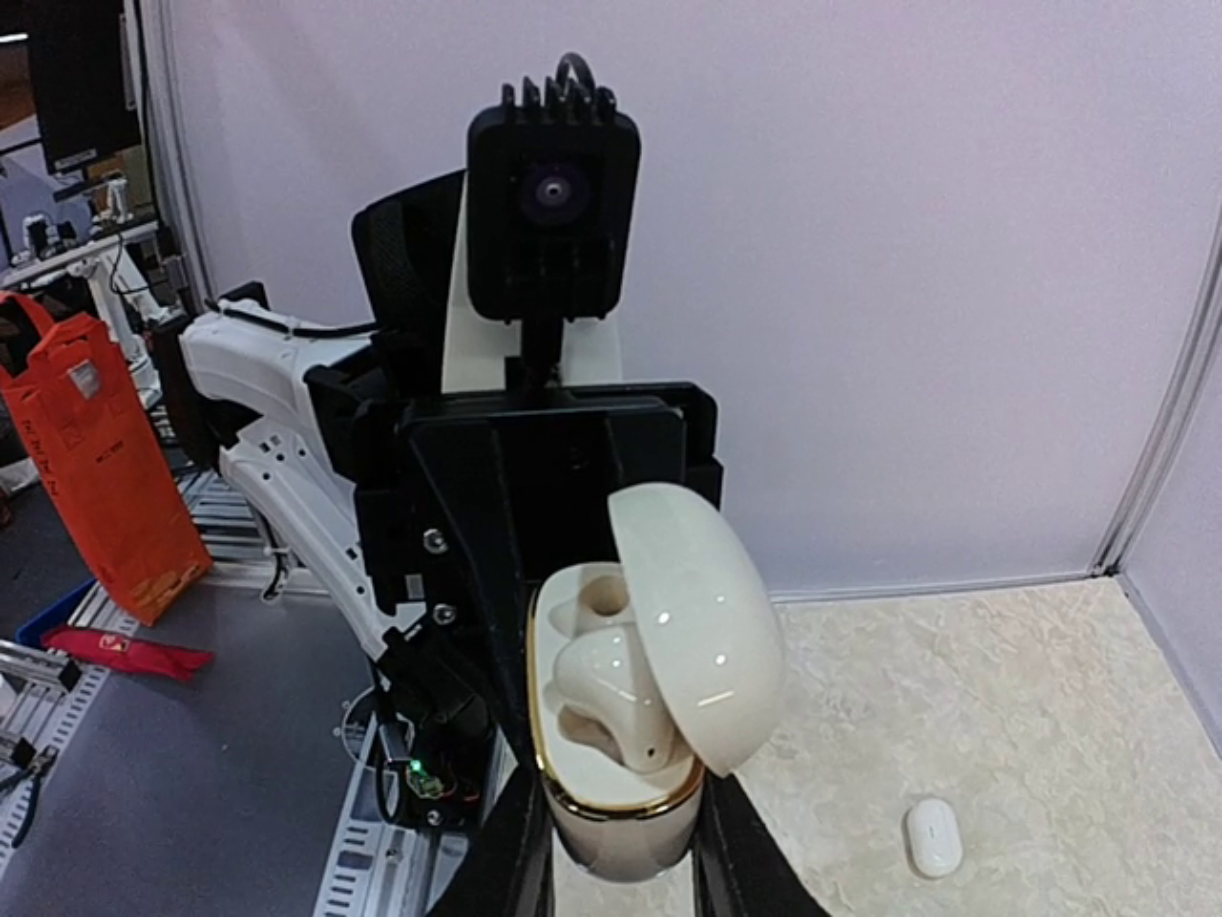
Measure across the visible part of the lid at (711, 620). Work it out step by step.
Physical size ≈ 1.6 cm
Opposite edges: (642, 643), (767, 602)
Apparent size = √((767 − 642)² + (643 − 602)²) = 132 px
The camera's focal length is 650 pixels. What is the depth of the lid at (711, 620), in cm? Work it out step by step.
Distance = focal length × physical size / apparent size = 650 × 1.6 / 132 = 7.9 cm
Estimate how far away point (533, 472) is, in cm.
16.2
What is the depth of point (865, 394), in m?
0.573
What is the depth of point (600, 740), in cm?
7.7
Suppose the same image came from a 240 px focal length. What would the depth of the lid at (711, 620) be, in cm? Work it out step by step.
Distance = focal length × physical size / apparent size = 240 × 1.6 / 132 = 2.9 cm
